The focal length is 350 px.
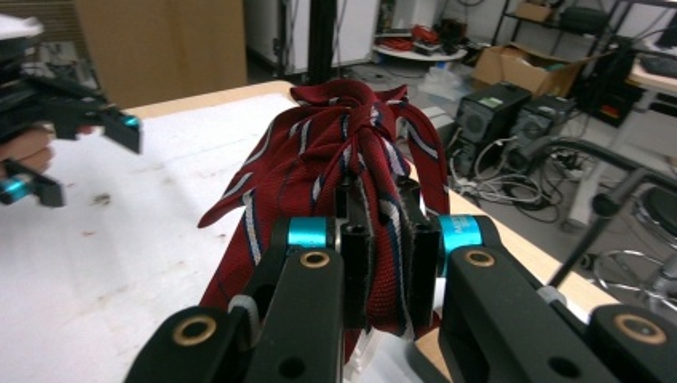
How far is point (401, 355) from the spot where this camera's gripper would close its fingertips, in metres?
0.225

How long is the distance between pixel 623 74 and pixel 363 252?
283.8 cm

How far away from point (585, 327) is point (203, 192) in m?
0.425

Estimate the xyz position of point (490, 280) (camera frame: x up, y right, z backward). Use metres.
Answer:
(-0.016, 0.028, -0.063)

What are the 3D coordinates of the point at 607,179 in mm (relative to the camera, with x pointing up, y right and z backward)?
(57, 1385, -1774)

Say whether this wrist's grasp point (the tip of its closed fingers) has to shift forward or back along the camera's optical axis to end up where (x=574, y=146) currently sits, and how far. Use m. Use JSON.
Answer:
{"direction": "forward", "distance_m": 0.096}

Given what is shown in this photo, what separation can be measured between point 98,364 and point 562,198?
1.790 metres

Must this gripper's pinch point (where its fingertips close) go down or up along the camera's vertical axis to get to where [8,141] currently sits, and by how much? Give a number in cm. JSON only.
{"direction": "up", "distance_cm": 4.5}

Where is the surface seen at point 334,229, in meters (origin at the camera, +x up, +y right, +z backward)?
(-0.009, -0.001, -0.085)

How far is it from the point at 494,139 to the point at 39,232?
1.596 meters

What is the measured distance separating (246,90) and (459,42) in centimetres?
272.2

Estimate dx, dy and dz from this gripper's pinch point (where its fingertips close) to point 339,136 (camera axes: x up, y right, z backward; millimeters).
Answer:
(28, -9, -24)

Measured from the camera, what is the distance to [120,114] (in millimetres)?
316

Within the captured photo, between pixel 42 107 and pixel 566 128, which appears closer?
pixel 42 107

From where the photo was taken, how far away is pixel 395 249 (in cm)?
8.8

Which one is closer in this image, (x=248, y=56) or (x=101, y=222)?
(x=101, y=222)

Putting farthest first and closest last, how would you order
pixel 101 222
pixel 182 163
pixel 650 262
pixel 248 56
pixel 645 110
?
pixel 248 56 > pixel 645 110 > pixel 650 262 > pixel 182 163 > pixel 101 222

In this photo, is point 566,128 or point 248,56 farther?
point 248,56

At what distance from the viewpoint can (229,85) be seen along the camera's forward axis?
200.4cm

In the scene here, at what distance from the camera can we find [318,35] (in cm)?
134.0

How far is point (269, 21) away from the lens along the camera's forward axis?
2.142 metres

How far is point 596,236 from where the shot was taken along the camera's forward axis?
0.726 ft

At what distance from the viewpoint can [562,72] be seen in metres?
2.159

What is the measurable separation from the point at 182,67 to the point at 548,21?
2.440m

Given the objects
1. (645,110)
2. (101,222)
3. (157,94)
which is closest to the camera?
(101,222)

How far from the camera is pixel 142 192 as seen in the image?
1.372ft

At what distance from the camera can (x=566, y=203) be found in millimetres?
1553
